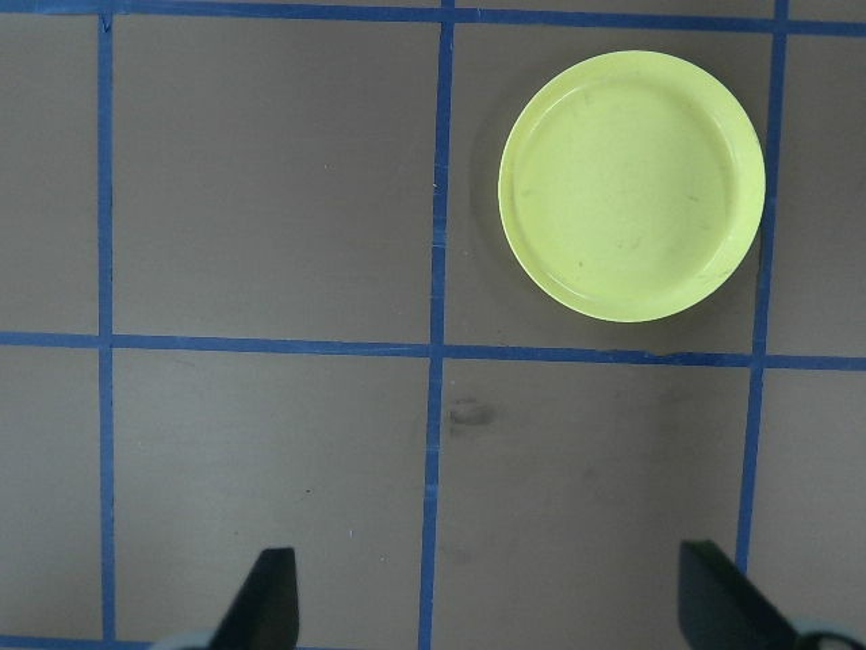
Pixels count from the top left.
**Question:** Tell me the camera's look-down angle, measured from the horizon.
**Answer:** 84°

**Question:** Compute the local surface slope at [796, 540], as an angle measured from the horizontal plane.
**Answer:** 0°

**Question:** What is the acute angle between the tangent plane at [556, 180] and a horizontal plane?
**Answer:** 2°

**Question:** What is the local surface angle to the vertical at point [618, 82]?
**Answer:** 67°

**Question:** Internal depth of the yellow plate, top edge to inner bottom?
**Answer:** 12 mm

